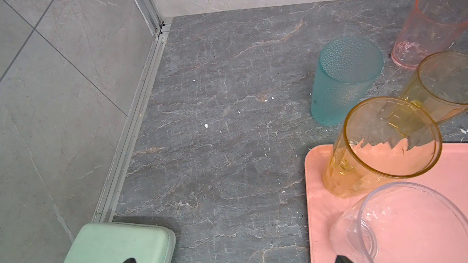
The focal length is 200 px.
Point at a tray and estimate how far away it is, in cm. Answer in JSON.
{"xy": [466, 165], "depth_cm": 29.3}
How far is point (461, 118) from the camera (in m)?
0.324
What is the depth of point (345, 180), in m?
0.235
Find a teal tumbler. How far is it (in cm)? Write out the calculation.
Position in the image: (350, 61)
Opposite edges: (318, 62), (363, 95)
Span in the image = √((363 − 318)² + (95 − 62)²) = 56 px
Real span ≈ 7.5 cm
Depth = focal length × real span / span in the image = 200 × 7.5 / 56 = 26.8 cm
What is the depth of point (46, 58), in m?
0.317
